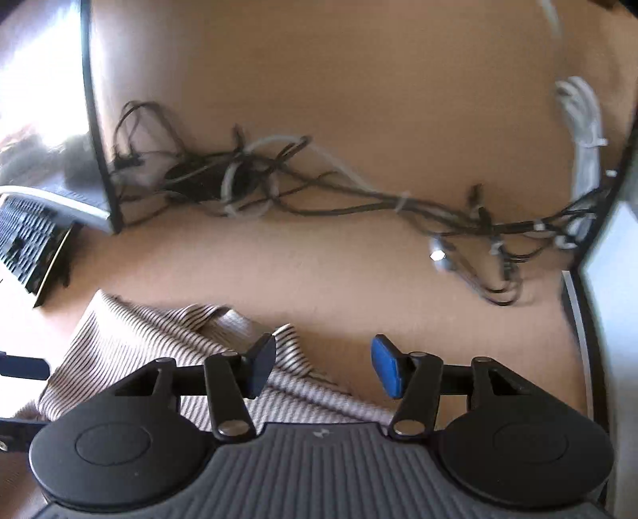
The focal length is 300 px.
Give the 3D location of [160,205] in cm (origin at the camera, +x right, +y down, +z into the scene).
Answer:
(-21.7, -8.4, 34.4)

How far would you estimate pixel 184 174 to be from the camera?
331mm

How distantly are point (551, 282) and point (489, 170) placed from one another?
0.430 feet

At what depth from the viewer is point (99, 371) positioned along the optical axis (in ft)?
0.561

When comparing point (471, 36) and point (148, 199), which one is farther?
point (148, 199)

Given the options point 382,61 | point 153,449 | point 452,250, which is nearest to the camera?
point 153,449

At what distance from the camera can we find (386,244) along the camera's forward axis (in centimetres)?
28.3

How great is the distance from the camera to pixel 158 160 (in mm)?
360

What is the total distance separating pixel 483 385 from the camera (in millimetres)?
68

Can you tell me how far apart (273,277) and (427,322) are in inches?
5.41

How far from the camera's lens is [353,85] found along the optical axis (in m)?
0.242

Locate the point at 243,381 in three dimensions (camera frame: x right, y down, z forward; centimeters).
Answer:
(-2.6, 3.6, 8.8)

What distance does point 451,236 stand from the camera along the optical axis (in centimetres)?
28.3

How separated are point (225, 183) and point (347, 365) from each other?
20.4cm

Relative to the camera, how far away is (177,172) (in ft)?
1.116

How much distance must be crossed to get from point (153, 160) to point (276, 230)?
23.9 cm

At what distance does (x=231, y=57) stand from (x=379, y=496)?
13.82 inches

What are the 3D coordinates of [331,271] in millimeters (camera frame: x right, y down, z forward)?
(7, 3, 263)

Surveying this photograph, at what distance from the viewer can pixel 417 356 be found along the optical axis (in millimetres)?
90

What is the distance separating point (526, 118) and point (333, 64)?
190 mm

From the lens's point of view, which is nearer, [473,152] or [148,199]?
[473,152]

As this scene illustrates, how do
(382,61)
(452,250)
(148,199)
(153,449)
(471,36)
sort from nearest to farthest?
1. (153,449)
2. (471,36)
3. (382,61)
4. (452,250)
5. (148,199)

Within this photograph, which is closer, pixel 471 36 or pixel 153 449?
pixel 153 449
